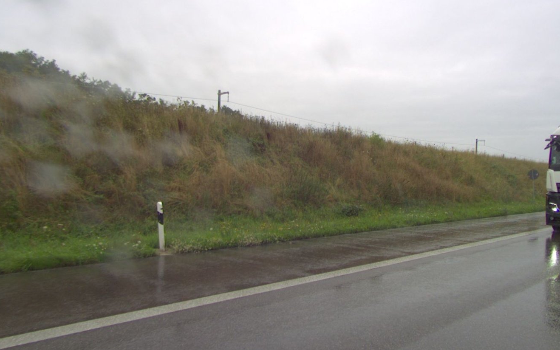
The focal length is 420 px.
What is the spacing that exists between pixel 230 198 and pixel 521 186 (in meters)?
29.9

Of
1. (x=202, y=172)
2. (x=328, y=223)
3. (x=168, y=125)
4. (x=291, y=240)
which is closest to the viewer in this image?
(x=291, y=240)

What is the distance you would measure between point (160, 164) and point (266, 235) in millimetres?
5728

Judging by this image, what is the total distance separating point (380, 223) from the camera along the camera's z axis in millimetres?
14739

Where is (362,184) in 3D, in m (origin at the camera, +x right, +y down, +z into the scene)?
(3.99, 0.44, 20.86)

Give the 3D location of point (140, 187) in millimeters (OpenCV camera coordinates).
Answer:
(-4249, 364, 12593)

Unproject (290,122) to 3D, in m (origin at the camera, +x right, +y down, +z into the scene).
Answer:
(0.59, -2.94, 24.60)

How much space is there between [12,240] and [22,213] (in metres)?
1.22

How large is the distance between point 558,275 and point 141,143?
1425cm

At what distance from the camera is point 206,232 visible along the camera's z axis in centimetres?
1080

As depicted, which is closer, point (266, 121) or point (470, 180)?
point (266, 121)

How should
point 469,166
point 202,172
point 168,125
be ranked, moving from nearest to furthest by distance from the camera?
1. point 202,172
2. point 168,125
3. point 469,166

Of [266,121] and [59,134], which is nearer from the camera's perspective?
[59,134]

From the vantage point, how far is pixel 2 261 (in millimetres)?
7026

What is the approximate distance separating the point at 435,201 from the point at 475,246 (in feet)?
46.9

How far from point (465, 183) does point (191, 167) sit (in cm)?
2143

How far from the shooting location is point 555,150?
1439 centimetres

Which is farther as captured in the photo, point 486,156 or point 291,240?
point 486,156

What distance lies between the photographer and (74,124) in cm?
1415

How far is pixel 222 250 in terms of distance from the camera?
388 inches

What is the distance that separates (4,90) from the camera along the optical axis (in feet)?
46.8

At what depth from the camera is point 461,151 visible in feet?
127

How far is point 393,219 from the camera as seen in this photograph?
15847 mm
